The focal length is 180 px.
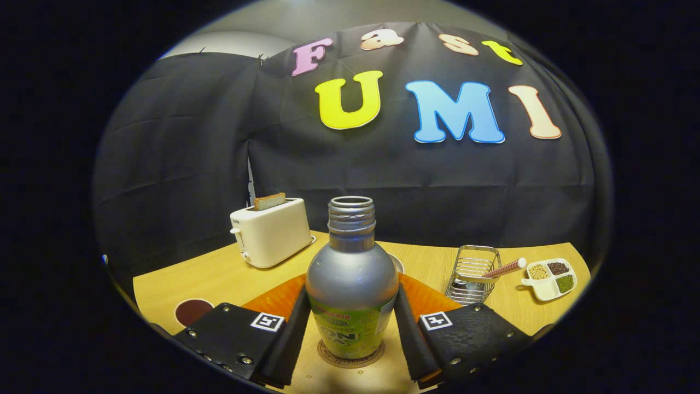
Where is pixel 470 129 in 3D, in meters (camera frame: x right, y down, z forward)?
(0.377, -0.279, 0.450)

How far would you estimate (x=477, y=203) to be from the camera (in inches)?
19.10

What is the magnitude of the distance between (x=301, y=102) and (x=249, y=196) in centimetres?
67.9

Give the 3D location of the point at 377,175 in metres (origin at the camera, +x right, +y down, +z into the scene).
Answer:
(0.078, -0.116, 0.616)

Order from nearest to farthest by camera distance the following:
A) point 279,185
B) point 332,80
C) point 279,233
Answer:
point 279,233, point 332,80, point 279,185

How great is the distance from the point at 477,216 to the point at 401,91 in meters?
0.57

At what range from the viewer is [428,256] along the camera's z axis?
1.279 ft

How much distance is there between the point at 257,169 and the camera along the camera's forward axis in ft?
2.99

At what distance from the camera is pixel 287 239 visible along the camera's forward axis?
0.46 m

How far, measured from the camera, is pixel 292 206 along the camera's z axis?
0.47 meters

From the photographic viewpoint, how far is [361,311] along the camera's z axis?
89 millimetres

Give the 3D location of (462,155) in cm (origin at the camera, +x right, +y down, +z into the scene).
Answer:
(34.5, -17.8, 47.9)

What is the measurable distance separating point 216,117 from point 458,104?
1.18 meters

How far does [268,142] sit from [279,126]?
11.7 cm

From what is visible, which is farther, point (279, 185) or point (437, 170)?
point (279, 185)

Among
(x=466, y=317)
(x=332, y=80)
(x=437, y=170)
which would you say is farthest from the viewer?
(x=332, y=80)

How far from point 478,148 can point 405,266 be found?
47.1cm

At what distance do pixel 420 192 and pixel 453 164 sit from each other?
0.15 metres

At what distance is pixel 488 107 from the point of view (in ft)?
1.28

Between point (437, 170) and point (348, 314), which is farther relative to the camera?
point (437, 170)

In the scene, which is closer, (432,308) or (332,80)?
(432,308)

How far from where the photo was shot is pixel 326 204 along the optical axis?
0.73 meters

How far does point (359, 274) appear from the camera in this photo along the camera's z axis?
0.09m
